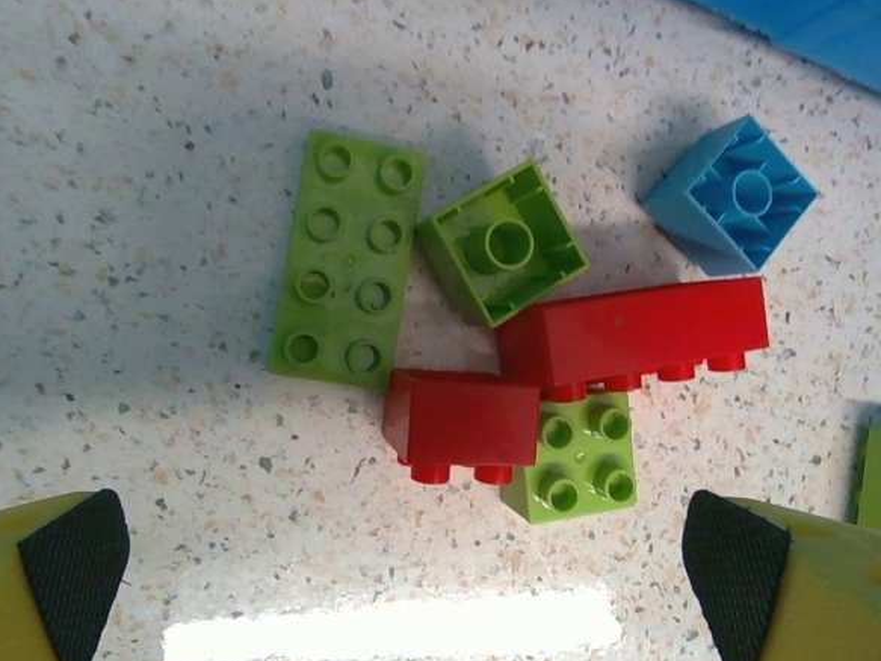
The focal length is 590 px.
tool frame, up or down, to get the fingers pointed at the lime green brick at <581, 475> down
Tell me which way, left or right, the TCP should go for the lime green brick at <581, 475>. right
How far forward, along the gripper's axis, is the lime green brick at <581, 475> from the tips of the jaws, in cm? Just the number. 5.0
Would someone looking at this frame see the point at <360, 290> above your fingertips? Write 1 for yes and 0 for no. 1
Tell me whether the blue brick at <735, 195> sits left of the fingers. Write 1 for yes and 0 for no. 0
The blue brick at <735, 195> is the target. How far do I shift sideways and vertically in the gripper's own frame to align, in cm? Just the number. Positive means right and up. (9.4, 2.5)
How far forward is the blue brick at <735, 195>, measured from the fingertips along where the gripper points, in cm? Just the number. 9.9
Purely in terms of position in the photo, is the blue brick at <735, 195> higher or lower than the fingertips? higher
